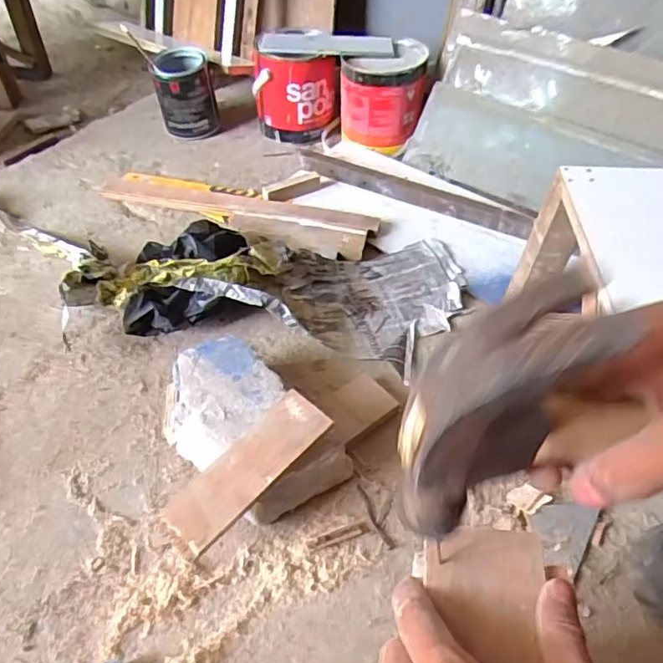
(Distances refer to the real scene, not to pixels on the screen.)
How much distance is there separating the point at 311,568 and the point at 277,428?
141 millimetres

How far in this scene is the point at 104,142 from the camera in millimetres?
1054

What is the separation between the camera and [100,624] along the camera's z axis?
1.624 ft

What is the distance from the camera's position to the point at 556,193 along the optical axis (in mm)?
653

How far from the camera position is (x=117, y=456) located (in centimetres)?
61.7

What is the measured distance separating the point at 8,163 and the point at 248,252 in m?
0.595

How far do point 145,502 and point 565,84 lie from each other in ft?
2.932

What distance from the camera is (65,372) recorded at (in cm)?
69.3

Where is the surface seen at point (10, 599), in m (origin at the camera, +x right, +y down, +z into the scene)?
(-0.301, 0.252, 0.506)

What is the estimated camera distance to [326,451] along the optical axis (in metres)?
0.555

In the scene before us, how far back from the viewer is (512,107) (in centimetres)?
97.2

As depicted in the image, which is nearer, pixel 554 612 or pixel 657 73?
pixel 554 612

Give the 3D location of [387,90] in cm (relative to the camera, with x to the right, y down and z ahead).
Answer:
(9.4, -40.5, 97.5)

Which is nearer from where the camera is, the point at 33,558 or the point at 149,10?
the point at 33,558

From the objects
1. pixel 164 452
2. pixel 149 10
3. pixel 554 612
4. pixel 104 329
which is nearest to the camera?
pixel 554 612

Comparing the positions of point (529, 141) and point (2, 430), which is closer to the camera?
point (2, 430)

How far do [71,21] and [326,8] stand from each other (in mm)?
856

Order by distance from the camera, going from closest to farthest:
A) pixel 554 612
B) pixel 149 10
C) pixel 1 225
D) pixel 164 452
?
1. pixel 554 612
2. pixel 164 452
3. pixel 1 225
4. pixel 149 10

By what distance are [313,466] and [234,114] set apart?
903mm

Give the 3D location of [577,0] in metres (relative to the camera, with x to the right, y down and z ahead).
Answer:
(0.387, -0.520, 0.925)

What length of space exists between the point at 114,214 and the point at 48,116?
0.472 metres

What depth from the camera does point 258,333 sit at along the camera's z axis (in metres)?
0.754

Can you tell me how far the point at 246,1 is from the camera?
1041 millimetres
